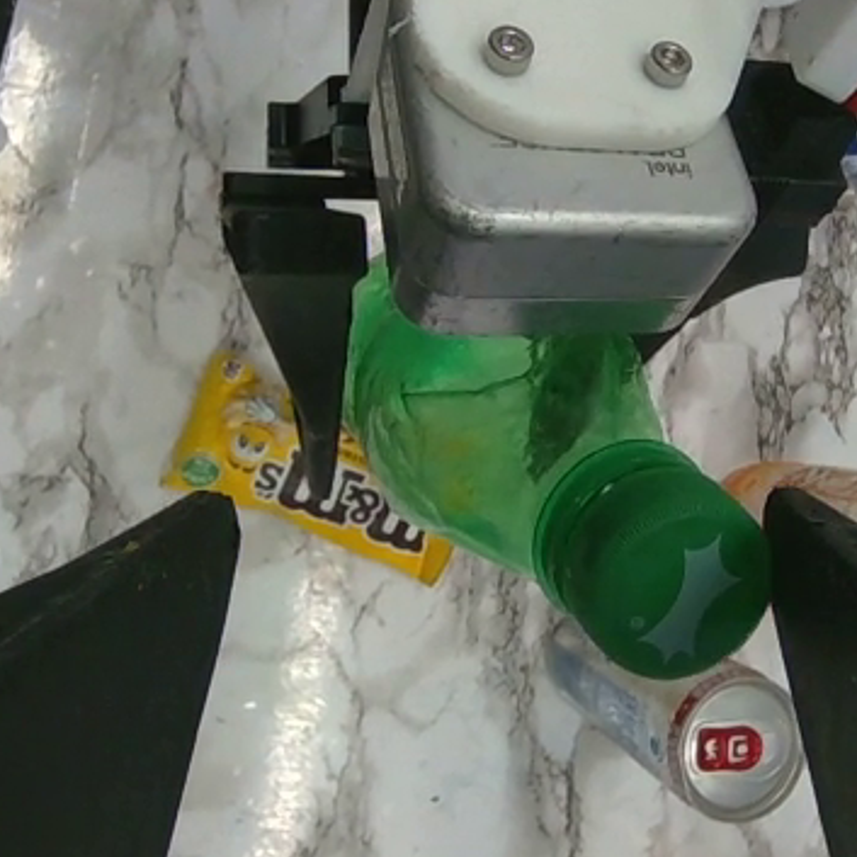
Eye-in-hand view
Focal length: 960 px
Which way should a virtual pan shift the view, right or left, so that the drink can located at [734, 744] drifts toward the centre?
right
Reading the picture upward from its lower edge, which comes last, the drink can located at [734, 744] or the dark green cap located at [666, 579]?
the dark green cap
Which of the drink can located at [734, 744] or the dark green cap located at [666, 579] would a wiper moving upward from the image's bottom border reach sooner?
the drink can
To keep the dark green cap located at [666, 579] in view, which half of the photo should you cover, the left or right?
left
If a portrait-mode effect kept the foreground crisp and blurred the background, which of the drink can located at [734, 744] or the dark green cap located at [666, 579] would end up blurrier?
the drink can
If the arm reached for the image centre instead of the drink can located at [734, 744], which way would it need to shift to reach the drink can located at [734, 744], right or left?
right
